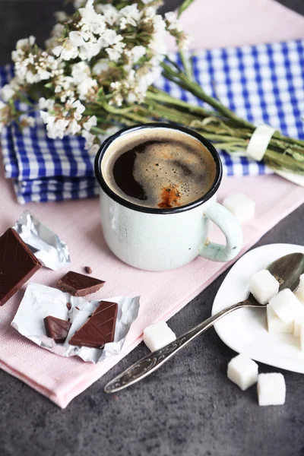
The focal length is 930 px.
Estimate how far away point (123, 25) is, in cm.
61.0
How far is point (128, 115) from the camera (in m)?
0.65
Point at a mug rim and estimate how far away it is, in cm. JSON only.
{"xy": [155, 209], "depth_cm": 54.8}
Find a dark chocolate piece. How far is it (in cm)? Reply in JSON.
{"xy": [97, 327], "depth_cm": 54.1}
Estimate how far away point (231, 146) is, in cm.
66.2
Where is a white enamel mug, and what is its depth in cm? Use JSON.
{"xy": [165, 225], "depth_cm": 55.6}
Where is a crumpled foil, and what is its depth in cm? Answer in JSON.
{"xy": [58, 309], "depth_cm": 55.6}
